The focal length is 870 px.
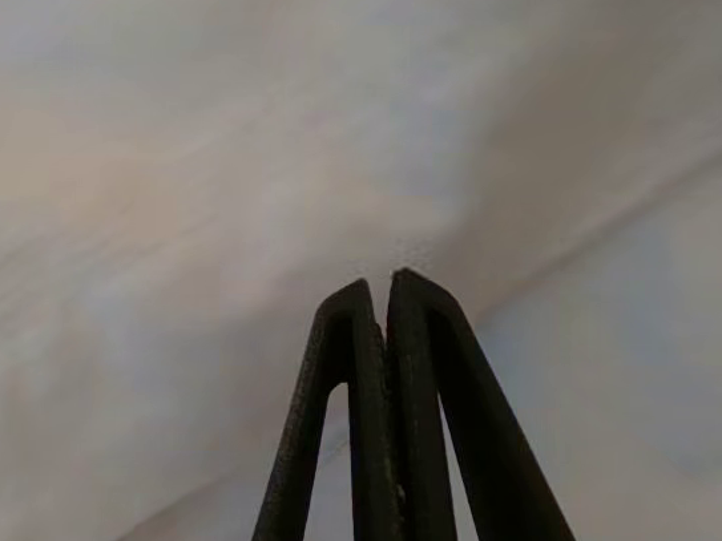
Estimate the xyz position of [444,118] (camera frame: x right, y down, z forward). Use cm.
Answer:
(1.4, -2.6, 15.1)

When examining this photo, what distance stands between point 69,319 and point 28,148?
0.103 feet

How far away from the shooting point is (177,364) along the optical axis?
0.525 feet

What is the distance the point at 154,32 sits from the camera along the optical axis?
0.151 metres

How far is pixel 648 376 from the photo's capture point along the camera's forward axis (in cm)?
17.7

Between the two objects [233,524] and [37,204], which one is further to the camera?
[233,524]

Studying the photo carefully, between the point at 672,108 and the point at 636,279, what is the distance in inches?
1.38

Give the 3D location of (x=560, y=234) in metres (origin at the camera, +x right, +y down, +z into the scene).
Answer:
(0.038, -0.007, 0.171)

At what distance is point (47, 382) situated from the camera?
0.158 metres

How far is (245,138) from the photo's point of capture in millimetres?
153

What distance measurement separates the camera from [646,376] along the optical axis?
0.177 metres

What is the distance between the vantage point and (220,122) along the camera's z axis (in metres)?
0.153

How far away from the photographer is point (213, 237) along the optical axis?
0.510ft

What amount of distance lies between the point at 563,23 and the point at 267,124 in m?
0.052

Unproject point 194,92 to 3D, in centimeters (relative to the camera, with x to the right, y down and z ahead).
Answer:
(-2.9, -3.1, 15.2)

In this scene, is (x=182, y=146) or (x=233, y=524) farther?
(x=233, y=524)

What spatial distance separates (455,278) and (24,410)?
85mm

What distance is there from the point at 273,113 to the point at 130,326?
0.152 feet

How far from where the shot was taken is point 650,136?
16.4cm

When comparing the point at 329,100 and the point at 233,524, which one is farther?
the point at 233,524
